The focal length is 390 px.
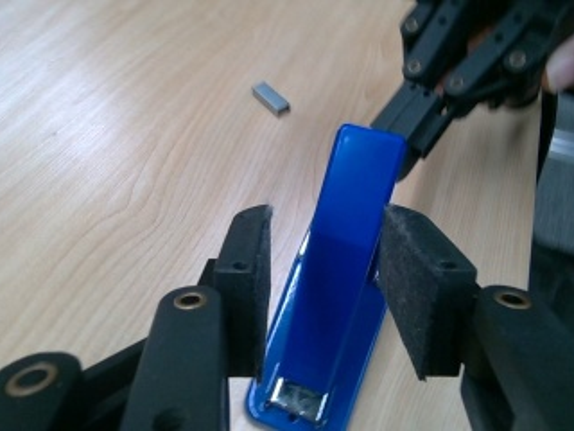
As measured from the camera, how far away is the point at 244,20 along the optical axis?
1.290 ft

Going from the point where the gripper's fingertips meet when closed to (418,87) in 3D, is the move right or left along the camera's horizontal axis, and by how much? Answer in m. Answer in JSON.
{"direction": "right", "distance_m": 0.045}

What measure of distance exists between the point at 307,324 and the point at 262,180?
0.139 metres

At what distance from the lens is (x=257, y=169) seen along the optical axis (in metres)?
0.278

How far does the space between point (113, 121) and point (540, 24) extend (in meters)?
0.285

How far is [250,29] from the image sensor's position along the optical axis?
0.383 meters

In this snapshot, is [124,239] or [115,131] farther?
[115,131]

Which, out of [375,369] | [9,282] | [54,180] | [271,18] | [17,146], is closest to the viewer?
[375,369]

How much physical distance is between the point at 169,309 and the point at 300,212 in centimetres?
19.4

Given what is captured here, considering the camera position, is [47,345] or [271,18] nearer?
[47,345]

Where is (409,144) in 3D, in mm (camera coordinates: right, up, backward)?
(49, 28, -156)

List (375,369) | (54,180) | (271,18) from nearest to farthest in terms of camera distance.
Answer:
(375,369) → (54,180) → (271,18)

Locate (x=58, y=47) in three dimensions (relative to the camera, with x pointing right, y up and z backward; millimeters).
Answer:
(-220, 161, -371)

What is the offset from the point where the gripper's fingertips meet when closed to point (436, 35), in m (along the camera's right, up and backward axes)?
(0.053, 0.082, -0.048)

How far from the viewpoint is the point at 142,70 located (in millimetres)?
347

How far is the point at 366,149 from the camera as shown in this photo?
0.133 metres

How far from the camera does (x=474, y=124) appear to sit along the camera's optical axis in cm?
30.0

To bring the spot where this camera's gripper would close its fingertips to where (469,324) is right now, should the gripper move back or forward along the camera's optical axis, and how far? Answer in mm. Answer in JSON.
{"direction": "back", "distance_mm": 42}

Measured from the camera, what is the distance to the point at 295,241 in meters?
0.243

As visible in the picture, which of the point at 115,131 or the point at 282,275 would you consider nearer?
the point at 282,275

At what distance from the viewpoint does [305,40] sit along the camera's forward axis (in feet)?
1.215

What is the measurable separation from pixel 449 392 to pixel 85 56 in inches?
15.60

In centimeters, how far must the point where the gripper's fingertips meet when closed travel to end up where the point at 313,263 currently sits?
3.2

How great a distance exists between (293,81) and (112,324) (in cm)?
23.6

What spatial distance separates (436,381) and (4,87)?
0.403 meters

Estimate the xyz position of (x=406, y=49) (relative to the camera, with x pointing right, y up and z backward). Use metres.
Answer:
(0.054, 0.075, -0.175)

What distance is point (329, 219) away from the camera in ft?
0.454
